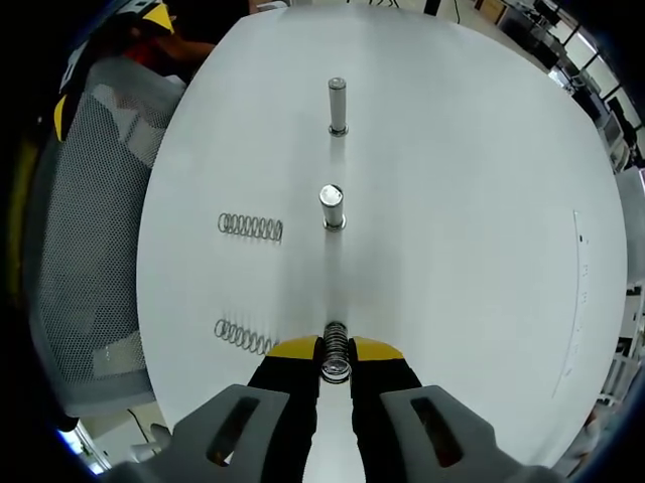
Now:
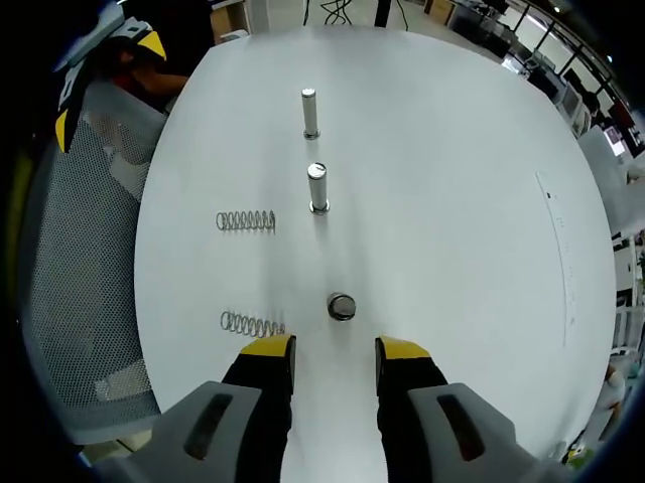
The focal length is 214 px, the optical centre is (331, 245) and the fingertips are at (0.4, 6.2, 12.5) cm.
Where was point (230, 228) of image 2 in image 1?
[232, 232]
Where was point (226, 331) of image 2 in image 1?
[219, 339]
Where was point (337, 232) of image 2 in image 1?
[350, 253]
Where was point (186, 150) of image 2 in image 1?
[198, 134]
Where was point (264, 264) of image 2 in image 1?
[265, 276]
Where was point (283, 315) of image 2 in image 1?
[279, 331]
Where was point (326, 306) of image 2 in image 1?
[323, 329]
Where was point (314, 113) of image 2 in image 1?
[343, 107]
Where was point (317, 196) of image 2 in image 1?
[331, 215]
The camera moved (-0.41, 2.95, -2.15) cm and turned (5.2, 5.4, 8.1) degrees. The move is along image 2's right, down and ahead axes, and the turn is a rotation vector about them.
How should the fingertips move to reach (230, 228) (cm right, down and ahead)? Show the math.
In image 1: (232, 232)
Lens distortion: small
With the camera's turn undone = (232, 232) rotated by (-5.2, -5.4, -8.1) degrees = (207, 268)
Disparity in y = 268 - 228 = 40 px
Pixels from centre = 268 - 245 = 23 px
Depth = (focal length × move down - pixels from centre × move ahead) / disparity = (214 × 2.95 - 23 × (-2.15)) / 40 = (631.3 - (-49.45)) / 40 = 680.75 / 40 = 17.0 cm
Right of the camera ≈ -8.7 cm
Down from the camera ≈ -1.5 cm
From the fingertips = (right, down, depth) - fingertips = (-8.7, -1.5, 17.0) - (0.4, 6.2, 12.5) = (-9.1, -7.7, 4.5) cm
Would closing now pinch that exact spot? no
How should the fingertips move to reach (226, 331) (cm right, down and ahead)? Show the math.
In image 1: (219, 339)
Lens distortion: too large to triangulate
Depth by eye ≈ 15.6 cm
Right of the camera ≈ -8.9 cm
Down from the camera ≈ 7.3 cm
From the fingertips = (right, down, depth) - fingertips = (-8.9, 7.3, 15.6) - (0.4, 6.2, 12.5) = (-9.3, 1.1, 3.1) cm
Would closing now pinch that exact spot? no
